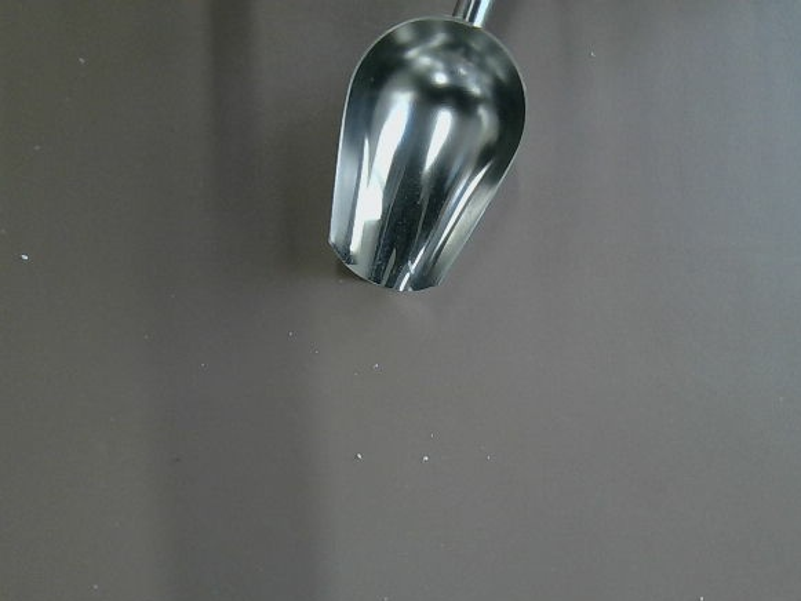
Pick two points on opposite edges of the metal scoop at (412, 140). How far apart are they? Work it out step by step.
Actual size ~ 9.4 cm
Endpoints: (341, 129), (513, 156)
Size in pixels = sqrt((513 - 341)**2 + (156 - 129)**2) = 174 px
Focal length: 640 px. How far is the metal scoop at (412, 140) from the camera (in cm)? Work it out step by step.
Depth = focal length * actual size / size in pixels = 640 * 9.4 / 174 = 34.6 cm
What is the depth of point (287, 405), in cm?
37.8
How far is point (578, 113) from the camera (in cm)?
38.4
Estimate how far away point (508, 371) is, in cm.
38.4
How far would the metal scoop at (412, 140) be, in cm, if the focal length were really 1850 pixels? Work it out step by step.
Depth = focal length * actual size / size in pixels = 1850 * 9.4 / 174 = 99.9 cm
